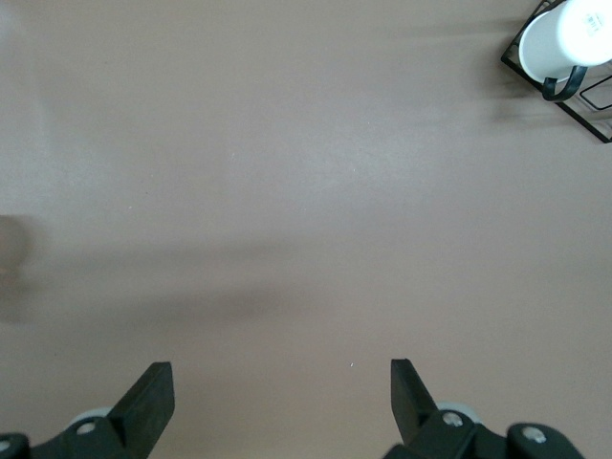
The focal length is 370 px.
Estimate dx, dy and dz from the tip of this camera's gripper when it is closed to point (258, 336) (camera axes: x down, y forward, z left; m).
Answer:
(0.115, 0.452, 0.072)

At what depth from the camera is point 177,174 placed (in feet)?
1.925

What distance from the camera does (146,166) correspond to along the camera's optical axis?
585 millimetres

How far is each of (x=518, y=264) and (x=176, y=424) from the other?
63.8 centimetres

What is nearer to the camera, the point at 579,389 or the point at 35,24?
the point at 35,24

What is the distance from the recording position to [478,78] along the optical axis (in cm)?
57.6

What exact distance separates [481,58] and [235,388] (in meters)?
0.667

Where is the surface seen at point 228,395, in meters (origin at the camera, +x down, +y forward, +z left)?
(0.279, 0.626, 0.136)

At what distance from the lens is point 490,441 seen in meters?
0.101

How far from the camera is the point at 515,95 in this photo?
0.579 metres

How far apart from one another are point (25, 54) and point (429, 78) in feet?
2.056

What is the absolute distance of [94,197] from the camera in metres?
0.589

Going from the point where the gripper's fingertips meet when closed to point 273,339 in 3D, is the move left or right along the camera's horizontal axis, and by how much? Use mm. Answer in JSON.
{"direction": "left", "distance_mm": 48}

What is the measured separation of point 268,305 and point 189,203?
0.685ft

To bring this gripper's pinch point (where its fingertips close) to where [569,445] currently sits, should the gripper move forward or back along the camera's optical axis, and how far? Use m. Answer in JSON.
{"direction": "back", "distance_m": 0.071}

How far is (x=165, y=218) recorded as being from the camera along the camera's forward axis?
59.4 centimetres

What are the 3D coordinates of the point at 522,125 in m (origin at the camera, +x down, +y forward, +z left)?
(-0.168, 0.585, -0.341)

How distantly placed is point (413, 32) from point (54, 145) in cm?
59.0

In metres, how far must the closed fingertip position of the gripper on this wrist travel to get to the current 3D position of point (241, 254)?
0.449

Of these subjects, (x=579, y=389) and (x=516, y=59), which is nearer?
(x=516, y=59)

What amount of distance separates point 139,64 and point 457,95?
499 mm

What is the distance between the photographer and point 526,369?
2.058 feet

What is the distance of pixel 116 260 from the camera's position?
0.599m

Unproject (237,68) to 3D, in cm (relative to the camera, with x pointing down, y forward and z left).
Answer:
(-25.2, 57.1, 11.0)

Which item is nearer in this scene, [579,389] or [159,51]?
[159,51]
